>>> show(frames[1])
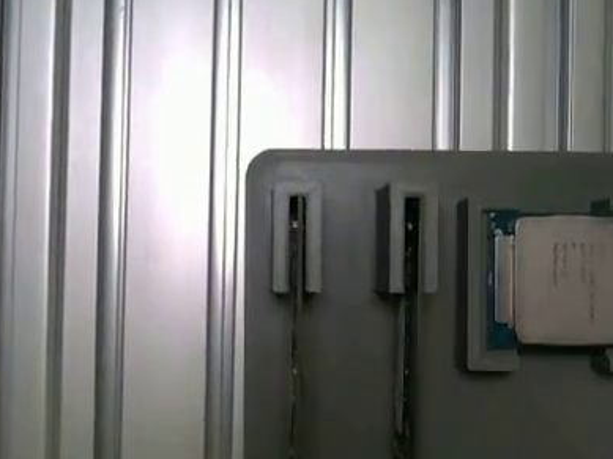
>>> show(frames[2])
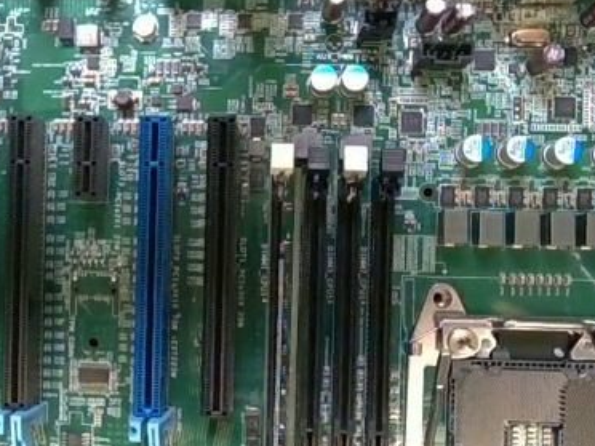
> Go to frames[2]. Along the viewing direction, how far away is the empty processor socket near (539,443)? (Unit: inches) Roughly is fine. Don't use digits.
eight inches
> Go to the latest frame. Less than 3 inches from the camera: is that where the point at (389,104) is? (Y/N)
N
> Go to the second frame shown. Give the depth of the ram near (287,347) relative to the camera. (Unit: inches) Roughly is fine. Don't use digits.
eight inches
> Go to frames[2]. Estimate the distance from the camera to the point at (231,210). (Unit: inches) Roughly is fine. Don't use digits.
seven inches
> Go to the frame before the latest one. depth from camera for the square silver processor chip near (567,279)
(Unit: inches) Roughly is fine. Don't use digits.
eight inches
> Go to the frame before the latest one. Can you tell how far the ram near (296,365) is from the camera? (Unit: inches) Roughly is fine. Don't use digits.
eight inches
